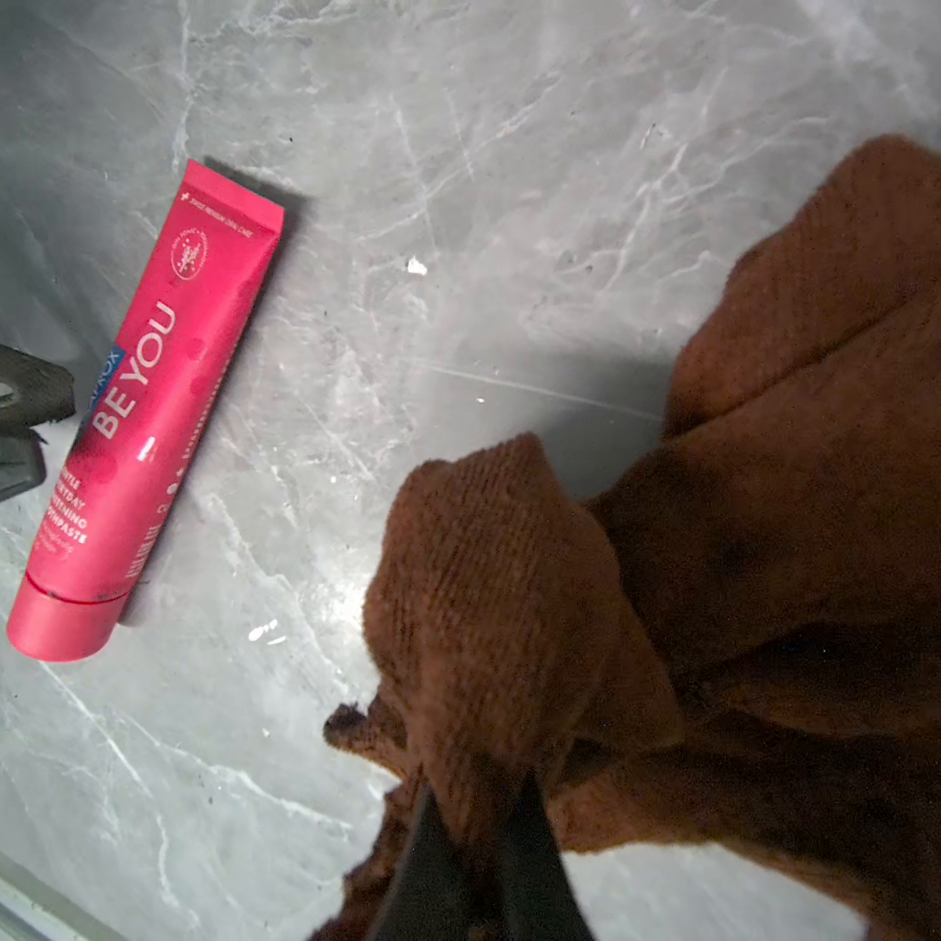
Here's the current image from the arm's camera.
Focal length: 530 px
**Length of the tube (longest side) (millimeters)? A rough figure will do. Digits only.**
152

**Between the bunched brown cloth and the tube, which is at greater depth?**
tube

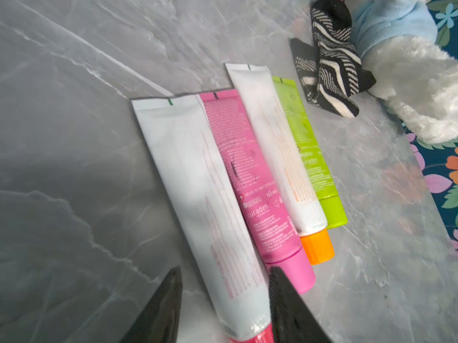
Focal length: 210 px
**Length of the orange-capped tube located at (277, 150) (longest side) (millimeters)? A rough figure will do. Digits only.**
172

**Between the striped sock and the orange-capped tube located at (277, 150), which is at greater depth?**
striped sock

